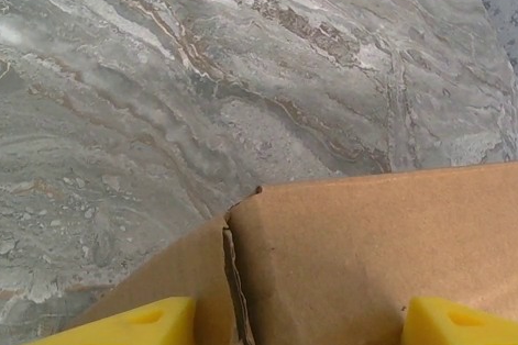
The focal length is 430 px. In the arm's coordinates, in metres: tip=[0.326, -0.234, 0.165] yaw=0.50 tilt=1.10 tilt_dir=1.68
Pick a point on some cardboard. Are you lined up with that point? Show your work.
Cardboard: at (304, 279)
Spot straight below the gripper: (303, 322)
Offset right in the picture ≈ -0.006 m
Offset up in the picture ≈ 0.006 m
Picture right, in the arm's axes = (cos(yaw), sin(yaw)) = (cos(0.50), sin(0.50)) = (0.878, 0.479)
Picture up, in the arm's axes = (-sin(yaw), cos(yaw)) = (-0.479, 0.878)
Move = offset right × picture right + offset up × picture up = -0.006 × (0.878, 0.479) + 0.006 × (-0.479, 0.878) = (-0.008, 0.002) m
Goal = tip + move = (0.326, -0.234) + (-0.008, 0.002) = (0.318, -0.232) m
Distance to move = √((-0.008)² + 0.002²) = 0.008 m
Lined up (within 0.02 m)? 0.008 < 0.02, so yes
